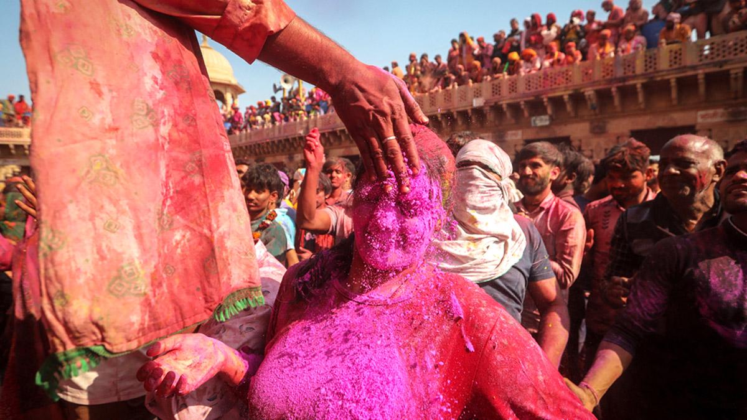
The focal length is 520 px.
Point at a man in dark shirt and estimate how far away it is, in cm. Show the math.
Position in the image: (667, 209)
Edge pixels: (602, 293), (716, 144)
Size in the image = √((716 − 602)² + (293 − 144)²) = 188 px
Real size ≈ 63.4 cm
Depth = focal length × real size / size in the image = 520 × 63.4 / 188 = 175.4 cm
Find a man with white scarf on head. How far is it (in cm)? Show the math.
Position in the image: (500, 244)
Edge pixels: (460, 150), (556, 363)
Size in the image = √((556 − 460)² + (363 − 150)²) = 234 px
Real size ≈ 67.2 cm
Depth = focal length × real size / size in the image = 520 × 67.2 / 234 = 149.3 cm
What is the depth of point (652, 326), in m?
1.296
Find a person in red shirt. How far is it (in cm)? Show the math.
Position in the image: (380, 327)
Edge pixels: (149, 353), (511, 320)
Size in the image = √((511 − 149)² + (353 − 320)²) = 364 px
Real size ≈ 65.3 cm
Depth = focal length × real size / size in the image = 520 × 65.3 / 364 = 93.3 cm
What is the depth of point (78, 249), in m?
0.576
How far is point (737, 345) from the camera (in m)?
1.178
